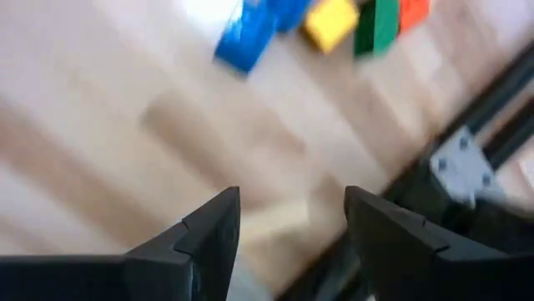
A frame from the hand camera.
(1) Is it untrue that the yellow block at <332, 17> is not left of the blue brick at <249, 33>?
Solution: no
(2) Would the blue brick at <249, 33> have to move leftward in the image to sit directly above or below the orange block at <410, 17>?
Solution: no
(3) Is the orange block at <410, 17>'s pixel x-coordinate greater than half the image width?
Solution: yes
